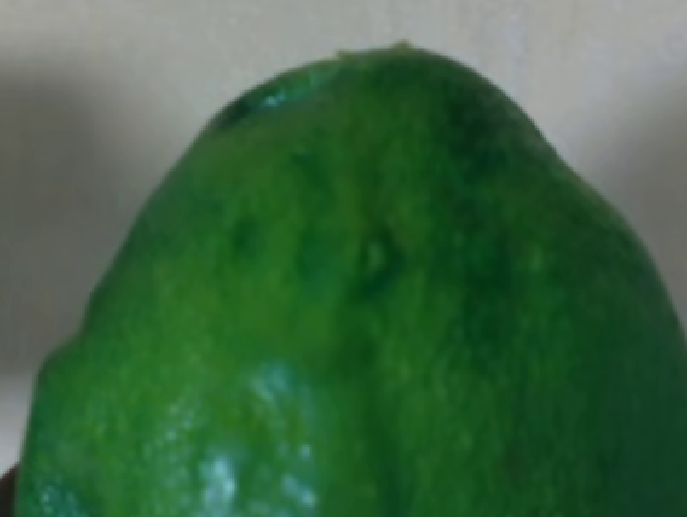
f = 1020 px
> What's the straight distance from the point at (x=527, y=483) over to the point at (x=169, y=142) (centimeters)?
about 13.8 cm
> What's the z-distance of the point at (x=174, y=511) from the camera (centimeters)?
about 7.5 cm
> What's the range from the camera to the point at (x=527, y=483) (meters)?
about 0.076 m
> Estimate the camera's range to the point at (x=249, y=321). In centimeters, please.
about 7.6 cm
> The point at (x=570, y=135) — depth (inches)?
about 7.8 in
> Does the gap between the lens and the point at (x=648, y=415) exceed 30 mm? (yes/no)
yes
